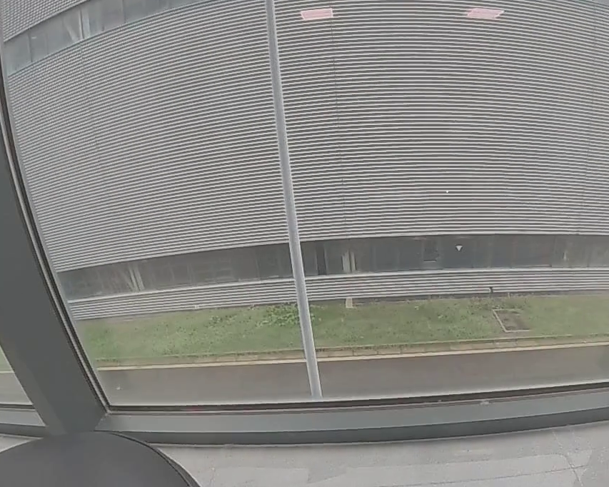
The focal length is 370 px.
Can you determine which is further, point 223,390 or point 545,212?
point 223,390

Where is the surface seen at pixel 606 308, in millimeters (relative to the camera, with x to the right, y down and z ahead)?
(670, 110, 656)

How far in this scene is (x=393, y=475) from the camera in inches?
24.36

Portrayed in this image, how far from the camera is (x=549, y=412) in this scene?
0.650 metres

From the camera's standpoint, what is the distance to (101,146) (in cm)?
69.8

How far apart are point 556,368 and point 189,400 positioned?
0.902m

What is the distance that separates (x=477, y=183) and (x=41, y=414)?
1.052 metres

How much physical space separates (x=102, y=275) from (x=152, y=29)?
49.7cm

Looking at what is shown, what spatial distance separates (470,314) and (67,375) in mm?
930

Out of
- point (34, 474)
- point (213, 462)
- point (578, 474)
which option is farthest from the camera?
point (213, 462)

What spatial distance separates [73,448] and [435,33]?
28.73 inches

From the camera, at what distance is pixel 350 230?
0.691 metres

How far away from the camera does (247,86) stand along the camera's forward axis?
2.111 ft

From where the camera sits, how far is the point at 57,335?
0.775 metres

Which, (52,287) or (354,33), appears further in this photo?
(52,287)

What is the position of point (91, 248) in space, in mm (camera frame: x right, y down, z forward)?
(-458, -6, 763)

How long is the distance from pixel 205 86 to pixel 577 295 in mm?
838

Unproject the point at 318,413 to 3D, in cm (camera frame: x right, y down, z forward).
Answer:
(2.6, 38.0, 77.4)

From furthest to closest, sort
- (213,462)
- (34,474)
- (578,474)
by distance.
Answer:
(213,462), (578,474), (34,474)

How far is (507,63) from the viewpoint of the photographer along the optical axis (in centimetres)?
57.6

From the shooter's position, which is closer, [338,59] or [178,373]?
[338,59]

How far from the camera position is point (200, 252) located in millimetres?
738

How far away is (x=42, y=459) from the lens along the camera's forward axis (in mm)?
227
